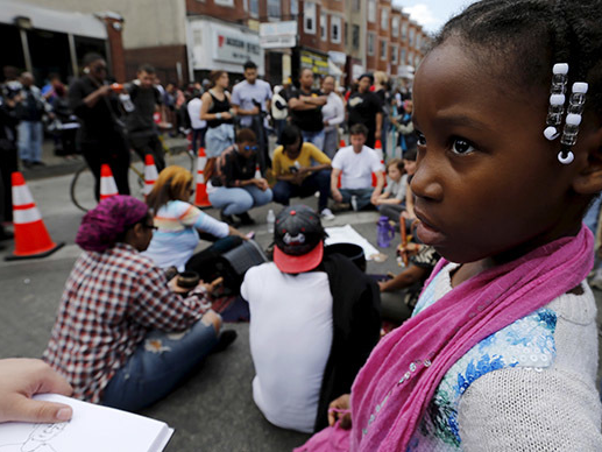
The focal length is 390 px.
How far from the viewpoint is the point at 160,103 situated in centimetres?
1131

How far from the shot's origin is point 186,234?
3753 millimetres

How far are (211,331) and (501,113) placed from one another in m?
2.30

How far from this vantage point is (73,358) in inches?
82.1

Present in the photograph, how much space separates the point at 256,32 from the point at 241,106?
1821cm

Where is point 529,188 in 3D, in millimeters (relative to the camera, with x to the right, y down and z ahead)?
(358, -59, 614)

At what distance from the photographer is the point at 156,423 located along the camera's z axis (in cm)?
96

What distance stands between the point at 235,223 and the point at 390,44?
4239 centimetres

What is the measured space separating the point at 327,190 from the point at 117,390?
4223mm

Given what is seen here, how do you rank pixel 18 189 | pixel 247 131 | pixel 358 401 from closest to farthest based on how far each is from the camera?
pixel 358 401 < pixel 18 189 < pixel 247 131

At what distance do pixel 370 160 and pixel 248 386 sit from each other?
4139 millimetres

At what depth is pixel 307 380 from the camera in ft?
6.71

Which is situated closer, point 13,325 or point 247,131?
point 13,325

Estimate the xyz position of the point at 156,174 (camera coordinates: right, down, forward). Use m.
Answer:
(-2.37, -0.85, 6.51)

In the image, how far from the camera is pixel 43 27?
41.5ft

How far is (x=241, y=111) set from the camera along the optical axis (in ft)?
23.9

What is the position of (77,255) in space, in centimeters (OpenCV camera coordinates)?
(-248, 33, 441)

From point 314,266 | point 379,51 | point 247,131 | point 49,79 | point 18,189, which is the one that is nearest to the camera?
point 314,266

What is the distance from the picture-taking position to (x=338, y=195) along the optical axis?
224 inches

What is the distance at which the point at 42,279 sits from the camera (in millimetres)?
3905

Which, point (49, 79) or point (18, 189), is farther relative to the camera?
point (49, 79)

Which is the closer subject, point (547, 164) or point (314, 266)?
point (547, 164)

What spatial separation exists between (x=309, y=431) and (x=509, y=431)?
5.78 ft
